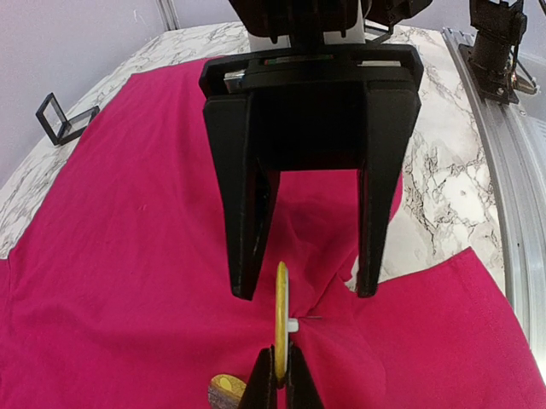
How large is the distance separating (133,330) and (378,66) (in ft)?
0.760

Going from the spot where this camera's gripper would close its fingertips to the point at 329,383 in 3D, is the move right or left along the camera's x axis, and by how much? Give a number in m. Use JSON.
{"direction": "right", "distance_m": 0.028}

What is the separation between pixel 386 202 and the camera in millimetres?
95

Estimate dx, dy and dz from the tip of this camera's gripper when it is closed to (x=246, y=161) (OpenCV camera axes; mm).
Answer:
(-13, -71, 14)

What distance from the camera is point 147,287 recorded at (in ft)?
0.692

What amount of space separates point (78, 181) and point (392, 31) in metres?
0.568

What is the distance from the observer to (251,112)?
108mm

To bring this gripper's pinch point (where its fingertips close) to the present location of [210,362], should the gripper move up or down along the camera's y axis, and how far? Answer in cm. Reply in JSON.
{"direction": "down", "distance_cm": 4.9}

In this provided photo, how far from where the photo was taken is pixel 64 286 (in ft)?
0.715

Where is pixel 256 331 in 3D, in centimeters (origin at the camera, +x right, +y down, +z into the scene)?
(-1.5, 8.1, 18.1)

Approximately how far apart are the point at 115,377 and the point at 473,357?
255 mm

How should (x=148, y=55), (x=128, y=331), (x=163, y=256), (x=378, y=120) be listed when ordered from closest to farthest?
1. (x=378, y=120)
2. (x=128, y=331)
3. (x=163, y=256)
4. (x=148, y=55)

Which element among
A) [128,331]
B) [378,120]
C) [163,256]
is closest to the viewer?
[378,120]

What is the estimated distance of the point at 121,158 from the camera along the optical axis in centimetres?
31.5

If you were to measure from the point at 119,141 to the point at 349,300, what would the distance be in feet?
1.118

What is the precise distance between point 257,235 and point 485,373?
0.585 ft

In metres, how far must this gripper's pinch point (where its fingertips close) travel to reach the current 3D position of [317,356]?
0.069

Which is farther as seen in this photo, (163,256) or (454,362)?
(163,256)

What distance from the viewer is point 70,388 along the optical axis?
16.0 cm

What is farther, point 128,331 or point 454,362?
point 128,331

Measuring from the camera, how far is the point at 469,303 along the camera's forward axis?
0.167 metres

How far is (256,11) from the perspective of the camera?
0.069m

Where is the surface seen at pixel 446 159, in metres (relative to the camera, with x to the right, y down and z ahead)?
(0.168, -0.050, 0.252)

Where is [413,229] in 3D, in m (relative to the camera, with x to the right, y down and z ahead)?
(0.108, 0.016, 0.213)

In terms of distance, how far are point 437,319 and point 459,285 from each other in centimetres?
3.3

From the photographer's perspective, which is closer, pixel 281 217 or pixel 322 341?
pixel 322 341

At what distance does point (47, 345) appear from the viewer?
0.182m
